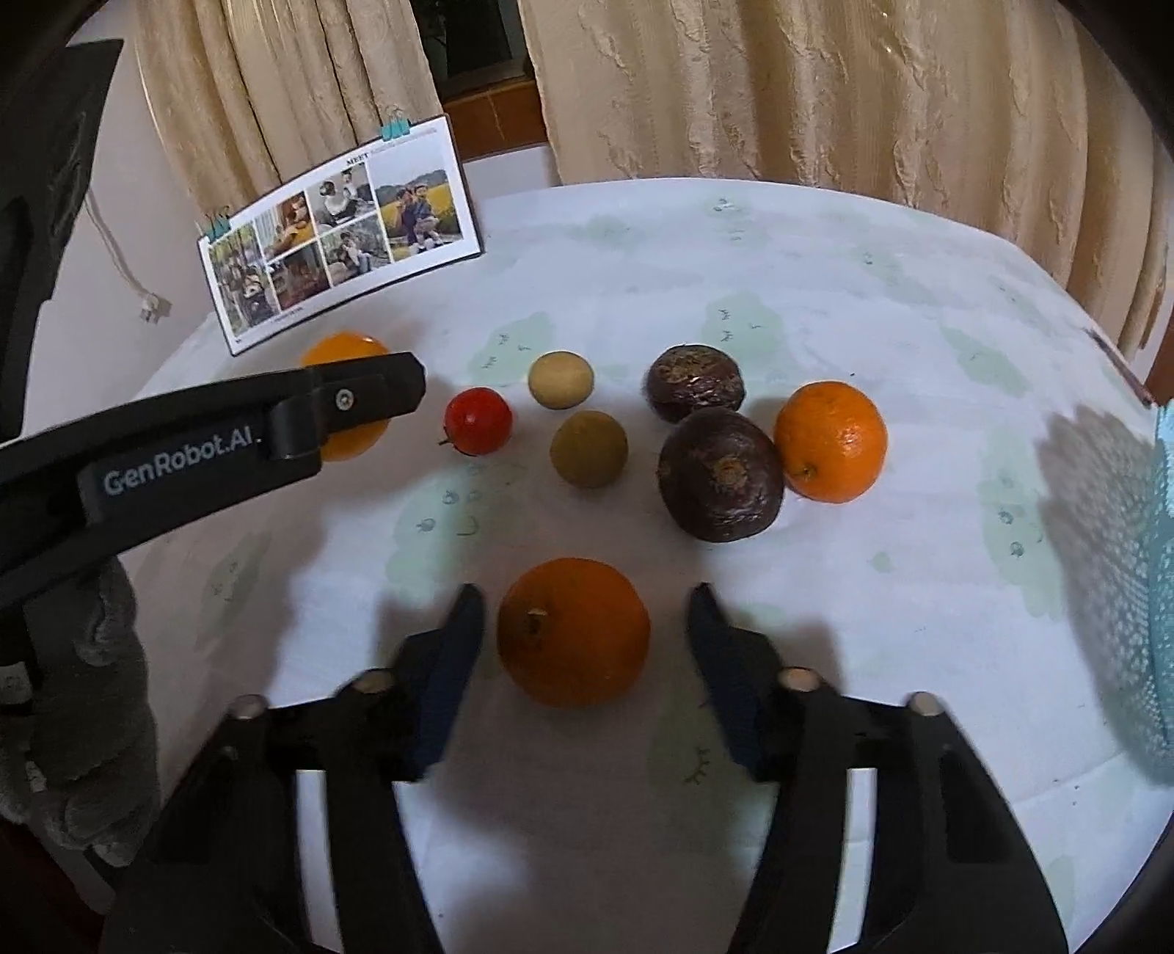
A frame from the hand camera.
Q1. Compare the depth of the orange fruit at pixel x=572, y=621 and the red tomato at pixel x=478, y=419; which is closer to the camera?
Options: the orange fruit | the red tomato
A1. the orange fruit

Q2. How wide must the gripper open to fit around the red tomato at pixel x=478, y=419?
Options: 2.7 cm | 4.5 cm | 1.7 cm
A2. 2.7 cm

Q3. I'm curious how wide the orange fruit at pixel x=572, y=621 is.
Options: 10.3 cm | 6.1 cm | 3.6 cm
A3. 3.6 cm

